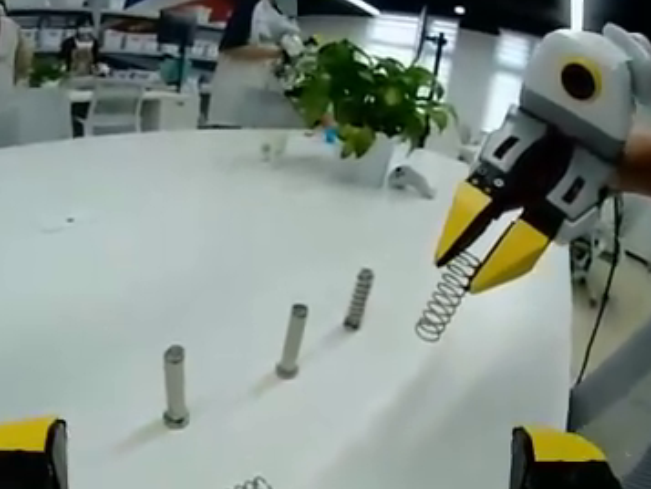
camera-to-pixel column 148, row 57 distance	180.8 inches
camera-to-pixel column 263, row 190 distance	27.5 inches
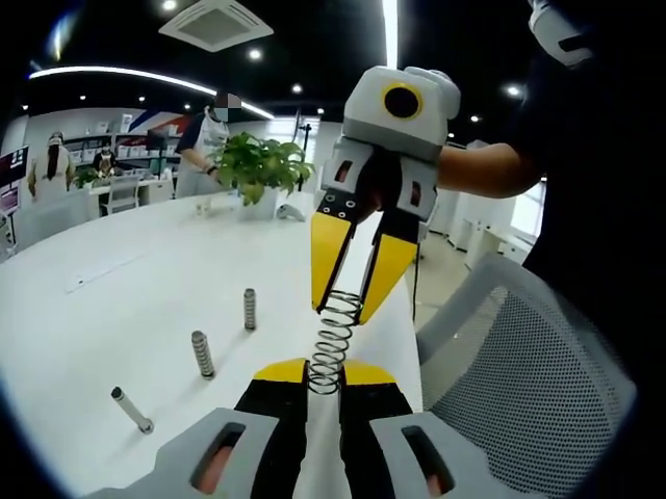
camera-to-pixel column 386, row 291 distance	3.8 inches
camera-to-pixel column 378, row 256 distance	4.1 inches
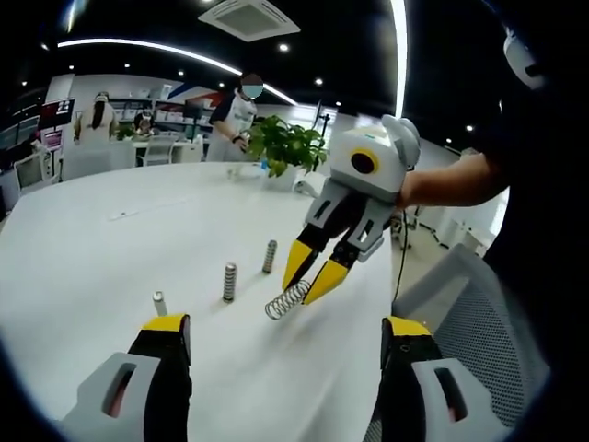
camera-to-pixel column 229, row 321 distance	8.1 inches
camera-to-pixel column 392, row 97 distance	126.0 inches
